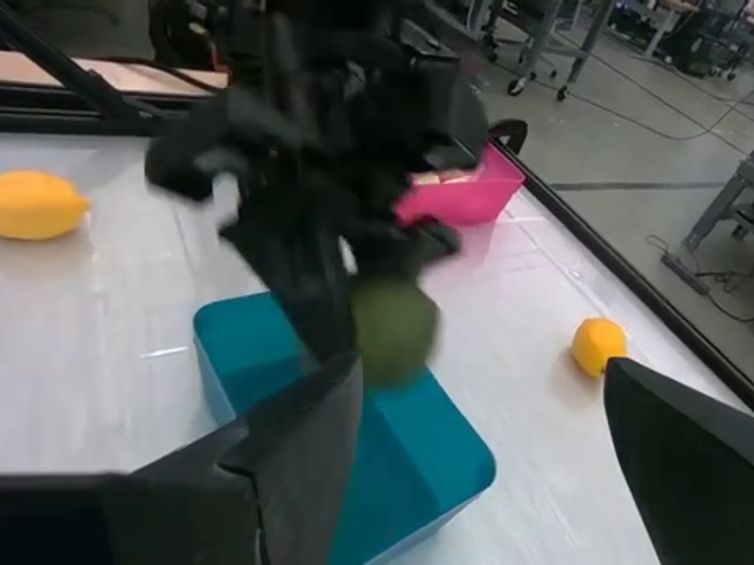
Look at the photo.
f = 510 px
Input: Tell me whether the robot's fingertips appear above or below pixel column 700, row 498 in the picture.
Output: above
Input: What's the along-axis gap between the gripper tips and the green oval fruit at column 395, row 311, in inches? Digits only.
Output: 5.2
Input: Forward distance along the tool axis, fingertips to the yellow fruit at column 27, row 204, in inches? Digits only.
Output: 10.9
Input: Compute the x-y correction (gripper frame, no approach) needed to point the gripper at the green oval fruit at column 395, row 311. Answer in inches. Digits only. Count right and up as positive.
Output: [-1.3, -1.7]
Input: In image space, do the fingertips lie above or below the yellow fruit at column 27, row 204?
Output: below
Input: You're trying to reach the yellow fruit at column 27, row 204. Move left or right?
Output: left
